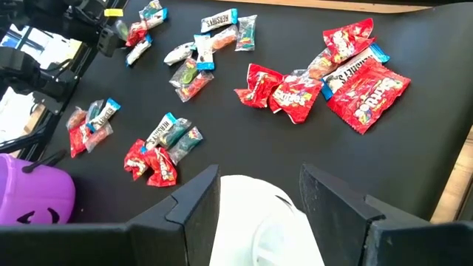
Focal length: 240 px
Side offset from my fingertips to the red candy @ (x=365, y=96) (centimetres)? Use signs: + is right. 15
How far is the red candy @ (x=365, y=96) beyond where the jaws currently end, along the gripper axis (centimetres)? 20
